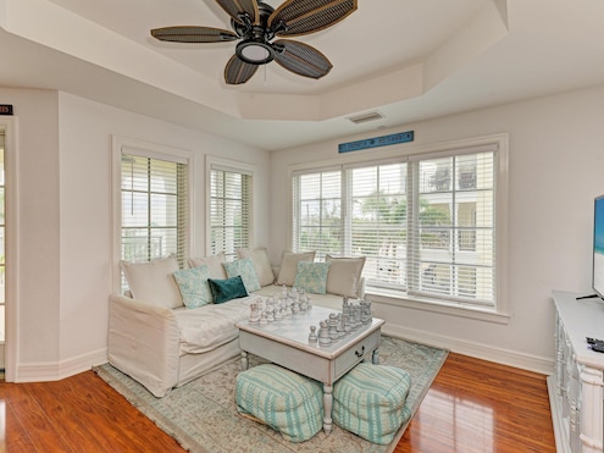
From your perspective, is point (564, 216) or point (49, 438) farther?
point (564, 216)

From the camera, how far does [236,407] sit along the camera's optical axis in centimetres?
221

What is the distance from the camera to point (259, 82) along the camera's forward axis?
3040 millimetres

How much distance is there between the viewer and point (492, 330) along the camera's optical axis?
3225 mm

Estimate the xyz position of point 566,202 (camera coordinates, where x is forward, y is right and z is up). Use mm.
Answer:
(2915, 2271, 219)

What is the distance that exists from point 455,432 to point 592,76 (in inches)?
112

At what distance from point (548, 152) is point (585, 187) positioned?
405 mm

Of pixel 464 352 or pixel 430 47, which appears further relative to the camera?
pixel 464 352

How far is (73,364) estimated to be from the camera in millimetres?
2591

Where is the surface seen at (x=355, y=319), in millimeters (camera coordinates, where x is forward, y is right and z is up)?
(2520, 404, -731)

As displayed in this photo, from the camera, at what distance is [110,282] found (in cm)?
289

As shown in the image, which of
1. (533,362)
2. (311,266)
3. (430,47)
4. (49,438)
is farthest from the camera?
(311,266)

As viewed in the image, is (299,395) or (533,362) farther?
(533,362)

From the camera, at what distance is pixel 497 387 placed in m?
2.72

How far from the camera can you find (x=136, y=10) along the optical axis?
190cm

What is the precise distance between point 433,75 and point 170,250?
3206mm

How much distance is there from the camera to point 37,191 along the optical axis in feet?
8.00

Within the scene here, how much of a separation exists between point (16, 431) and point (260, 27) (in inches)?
114

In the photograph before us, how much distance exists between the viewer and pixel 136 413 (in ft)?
6.96

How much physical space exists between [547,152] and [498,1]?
157 centimetres

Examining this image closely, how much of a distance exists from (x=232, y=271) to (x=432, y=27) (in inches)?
119

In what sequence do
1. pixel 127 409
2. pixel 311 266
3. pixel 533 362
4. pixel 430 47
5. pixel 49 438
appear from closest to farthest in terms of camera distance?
pixel 49 438, pixel 127 409, pixel 430 47, pixel 533 362, pixel 311 266

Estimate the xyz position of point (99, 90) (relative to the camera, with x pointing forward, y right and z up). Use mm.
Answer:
(2501, -1788, 1190)
